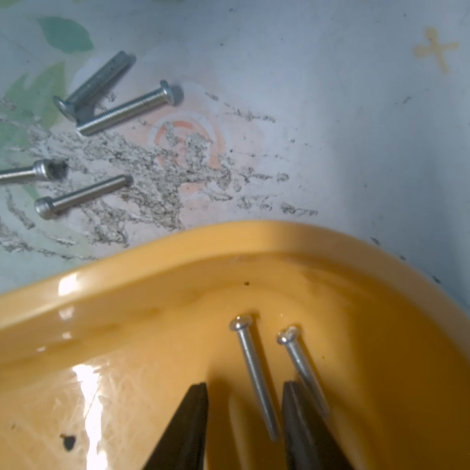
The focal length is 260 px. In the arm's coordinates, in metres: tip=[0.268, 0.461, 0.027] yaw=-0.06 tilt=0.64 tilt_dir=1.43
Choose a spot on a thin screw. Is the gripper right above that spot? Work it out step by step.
Thin screw: pixel (240, 324)
Spot straight below the gripper: (238, 384)
Offset right in the image ≈ 0.001 m
Offset up in the image ≈ 0.022 m
Image right, in the arm's axes = (cos(yaw), sin(yaw)) = (cos(-0.06), sin(-0.06)) = (0.998, -0.060)
Image up, in the arm's axes = (-sin(yaw), cos(yaw)) = (0.060, 0.998)
Move = offset right * image right + offset up * image up = 0.001 * (0.998, -0.060) + 0.022 * (0.060, 0.998) = (0.002, 0.022) m
New position = tip + move = (0.268, 0.461) + (0.002, 0.022) = (0.270, 0.483) m
Distance to move = sqrt(0.002^2 + 0.022^2) = 0.022 m
Lined up (within 0.02 m)? 0.022 >= 0.02, so no
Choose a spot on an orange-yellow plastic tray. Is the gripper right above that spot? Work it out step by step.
Orange-yellow plastic tray: pixel (78, 356)
Spot straight below the gripper: (238, 384)
Offset right in the image ≈ -0.063 m
Offset up in the image ≈ 0.010 m
Image right, in the arm's axes = (cos(yaw), sin(yaw)) = (cos(-0.06), sin(-0.06)) = (0.998, -0.060)
Image up, in the arm's axes = (-sin(yaw), cos(yaw)) = (0.060, 0.998)
Move = offset right * image right + offset up * image up = -0.063 * (0.998, -0.060) + 0.010 * (0.060, 0.998) = (-0.062, 0.014) m
New position = tip + move = (0.268, 0.461) + (-0.062, 0.014) = (0.206, 0.475) m
Distance to move = sqrt((-0.062)^2 + 0.014^2) = 0.064 m
Lined up (within 0.02 m)? 0.064 >= 0.02, so no
